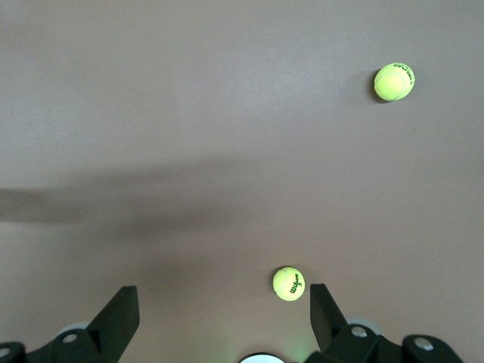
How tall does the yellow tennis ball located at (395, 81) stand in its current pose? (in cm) 5.9
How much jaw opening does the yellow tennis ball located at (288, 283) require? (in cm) 6.5
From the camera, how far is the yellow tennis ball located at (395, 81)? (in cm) 51.8
